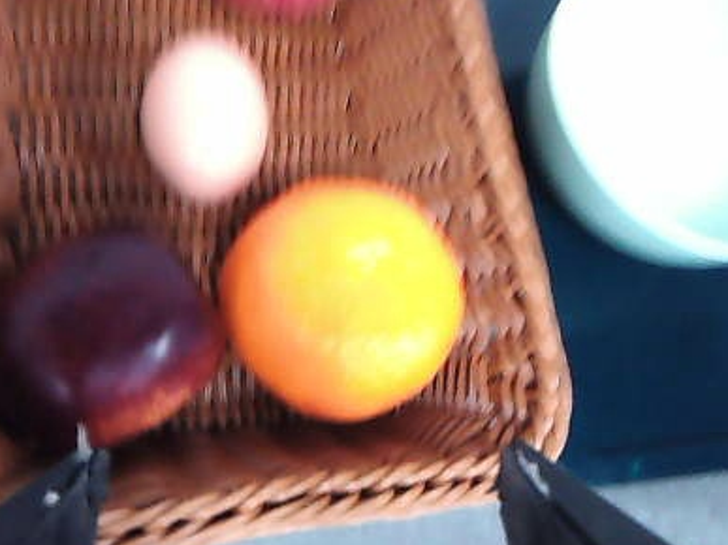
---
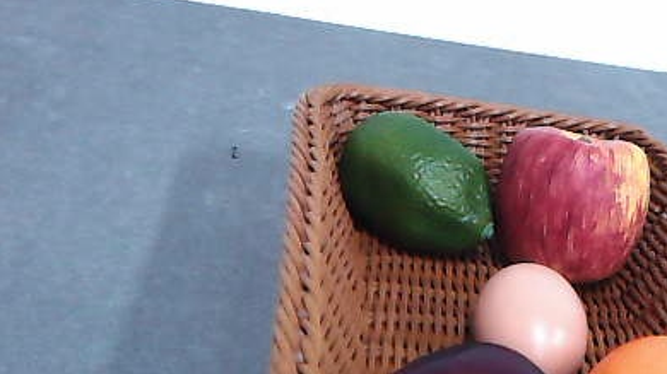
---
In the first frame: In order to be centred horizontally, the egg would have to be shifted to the right.
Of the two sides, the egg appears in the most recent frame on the right.
